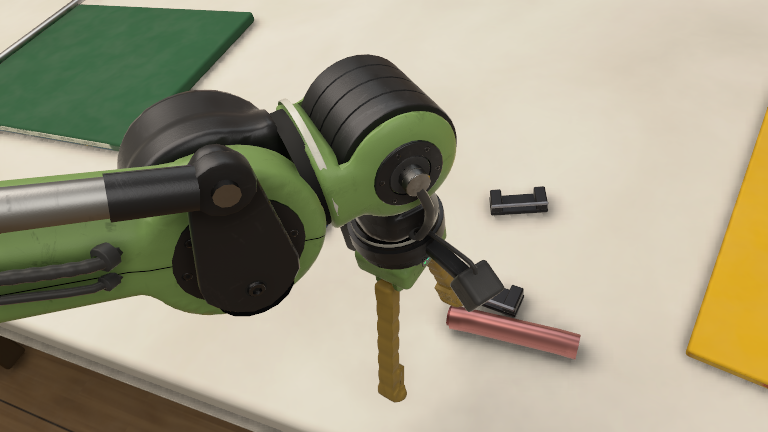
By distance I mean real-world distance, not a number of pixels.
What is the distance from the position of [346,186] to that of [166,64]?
0.880m

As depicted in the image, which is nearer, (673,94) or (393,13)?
(673,94)

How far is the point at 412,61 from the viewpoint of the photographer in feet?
3.062

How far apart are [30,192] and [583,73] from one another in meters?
0.814

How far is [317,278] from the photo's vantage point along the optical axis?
65.8 centimetres

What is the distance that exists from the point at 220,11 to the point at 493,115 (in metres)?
0.670

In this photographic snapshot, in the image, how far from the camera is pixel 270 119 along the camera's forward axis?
286 mm

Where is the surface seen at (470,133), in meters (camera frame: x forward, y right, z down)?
(0.786, 0.127, -0.121)

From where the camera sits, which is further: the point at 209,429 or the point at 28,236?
the point at 209,429

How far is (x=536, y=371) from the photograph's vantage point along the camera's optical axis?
0.537 metres

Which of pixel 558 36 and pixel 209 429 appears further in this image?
pixel 209 429

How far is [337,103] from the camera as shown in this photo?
29.8 cm

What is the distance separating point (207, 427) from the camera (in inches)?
52.72

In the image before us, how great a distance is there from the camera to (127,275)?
0.840ft

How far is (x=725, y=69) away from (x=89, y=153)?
1014 millimetres

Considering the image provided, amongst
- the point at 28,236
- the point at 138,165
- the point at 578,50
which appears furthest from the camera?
the point at 578,50

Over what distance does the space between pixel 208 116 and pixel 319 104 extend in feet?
0.204

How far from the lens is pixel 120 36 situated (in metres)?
1.135

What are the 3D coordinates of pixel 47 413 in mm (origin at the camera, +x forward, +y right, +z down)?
(1439, -902, 530)

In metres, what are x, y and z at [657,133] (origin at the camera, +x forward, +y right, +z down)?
(0.724, 0.369, -0.111)

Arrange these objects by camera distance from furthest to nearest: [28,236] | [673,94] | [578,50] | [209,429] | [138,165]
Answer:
[209,429] → [578,50] → [673,94] → [138,165] → [28,236]

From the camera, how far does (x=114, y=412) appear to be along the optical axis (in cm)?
140.9

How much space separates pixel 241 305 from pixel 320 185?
0.073m
